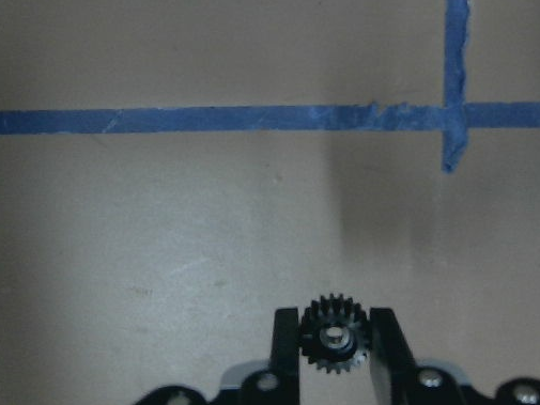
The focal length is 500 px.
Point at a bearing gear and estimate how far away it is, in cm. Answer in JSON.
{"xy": [334, 325], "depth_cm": 15.6}
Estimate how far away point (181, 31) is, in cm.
20.1
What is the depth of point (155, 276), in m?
0.212
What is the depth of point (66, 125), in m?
0.209
